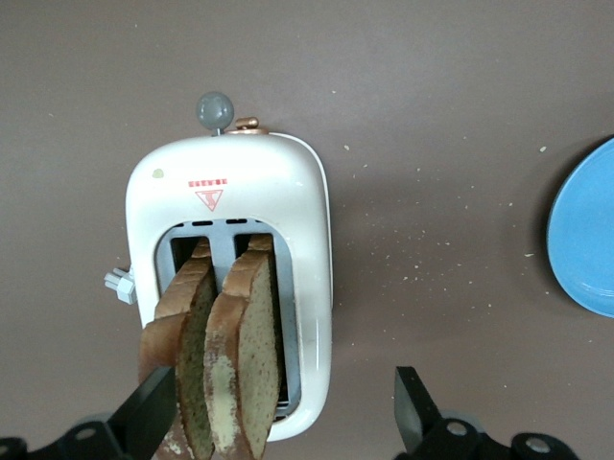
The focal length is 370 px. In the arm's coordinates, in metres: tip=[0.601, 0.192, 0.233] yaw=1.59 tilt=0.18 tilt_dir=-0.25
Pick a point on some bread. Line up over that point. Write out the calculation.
Bread: pixel (242, 359)
Going straight down, the gripper lands at: (300, 297)
Offset right in the image ≈ -0.024 m
Offset up in the image ≈ -0.005 m
Image right, in the arm's axes = (cos(yaw), sin(yaw)) = (cos(1.59), sin(1.59)) = (-0.019, 1.000)
Image up, in the arm's axes = (-sin(yaw), cos(yaw)) = (-1.000, -0.019)
Move = offset right × image right + offset up × image up = -0.024 × (-0.019, 1.000) + (-0.005) × (-1.000, -0.019) = (0.005, -0.024) m
Target = tip + move = (0.601, 0.192) + (0.005, -0.024) = (0.606, 0.168) m
Length of the move = √(0.005² + (-0.024)²) = 0.025 m
Already lined up (within 0.02 m)? 0.025 ≥ 0.02, so no
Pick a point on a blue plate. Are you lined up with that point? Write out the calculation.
Blue plate: pixel (580, 225)
Going straight down, the gripper lands at: (300, 297)
Offset right in the image ≈ 0.276 m
Offset up in the image ≈ 0.007 m
Image right, in the arm's axes = (cos(yaw), sin(yaw)) = (cos(1.59), sin(1.59)) = (-0.019, 1.000)
Image up, in the arm's axes = (-sin(yaw), cos(yaw)) = (-1.000, -0.019)
Move = offset right × image right + offset up × image up = 0.276 × (-0.019, 1.000) + 0.007 × (-1.000, -0.019) = (-0.012, 0.276) m
Target = tip + move = (0.601, 0.192) + (-0.012, 0.276) = (0.589, 0.468) m
Length of the move = √((-0.012)² + 0.276²) = 0.276 m
Lined up (within 0.02 m)? 0.276 ≥ 0.02, so no
